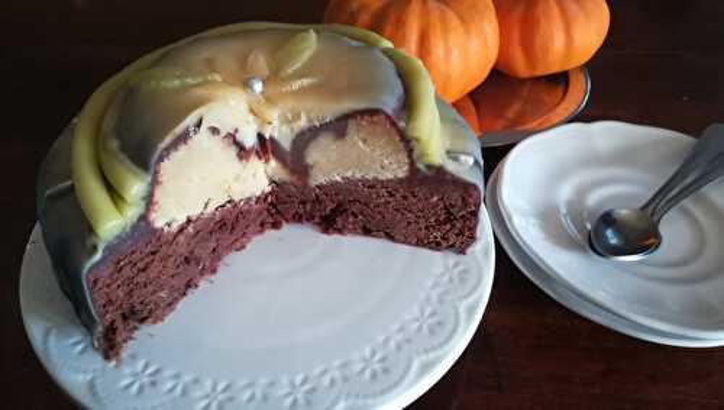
<question>Longest visible extent of the brownie de luxe cake near (246, 162), in meters?</question>
<answer>0.192 m.</answer>
<question>I'm curious how long the chocolate brownie layer near (232, 226) is. (Unit: meters)</question>
<answer>0.188 m.</answer>
<question>Can you measure the spoon bowl near (624, 235) to the brownie de luxe cake near (246, 162), in meters?</question>
<answer>0.187 m.</answer>
